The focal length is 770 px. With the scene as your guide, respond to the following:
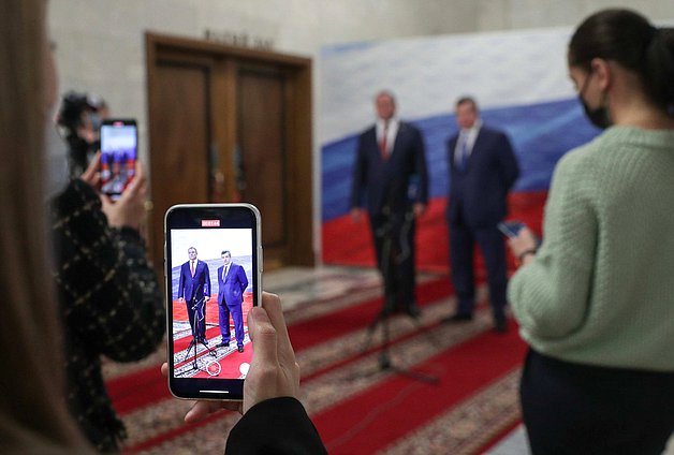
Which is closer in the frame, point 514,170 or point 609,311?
point 609,311

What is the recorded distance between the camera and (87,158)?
7.50 feet

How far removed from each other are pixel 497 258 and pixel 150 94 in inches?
116

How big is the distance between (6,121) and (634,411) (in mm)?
1265

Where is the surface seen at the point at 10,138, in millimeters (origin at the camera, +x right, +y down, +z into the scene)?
(-180, -49, 422)

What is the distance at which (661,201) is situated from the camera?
1298mm

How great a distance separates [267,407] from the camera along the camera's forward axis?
2.29 ft

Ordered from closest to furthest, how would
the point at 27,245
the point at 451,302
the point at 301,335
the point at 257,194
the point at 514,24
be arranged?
1. the point at 27,245
2. the point at 301,335
3. the point at 451,302
4. the point at 257,194
5. the point at 514,24

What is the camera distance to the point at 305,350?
4676mm

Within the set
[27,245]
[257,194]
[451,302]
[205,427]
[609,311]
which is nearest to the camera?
[27,245]

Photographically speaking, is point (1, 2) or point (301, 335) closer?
point (1, 2)

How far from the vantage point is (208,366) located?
791mm

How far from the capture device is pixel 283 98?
312 inches

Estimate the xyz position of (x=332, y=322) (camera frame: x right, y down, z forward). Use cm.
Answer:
(-3, 68, 545)

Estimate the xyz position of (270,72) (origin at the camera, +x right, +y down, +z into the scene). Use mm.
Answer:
(-664, -1561, 7711)

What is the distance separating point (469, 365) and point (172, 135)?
10.8 ft

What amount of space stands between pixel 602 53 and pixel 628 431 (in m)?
0.69

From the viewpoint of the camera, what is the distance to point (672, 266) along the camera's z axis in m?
1.34

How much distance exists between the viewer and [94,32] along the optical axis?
5488mm

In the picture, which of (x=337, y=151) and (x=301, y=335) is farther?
(x=337, y=151)

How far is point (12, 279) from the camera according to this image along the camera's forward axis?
0.42 metres

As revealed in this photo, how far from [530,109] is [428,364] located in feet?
11.9

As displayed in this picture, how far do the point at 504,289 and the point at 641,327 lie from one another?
13.2 ft
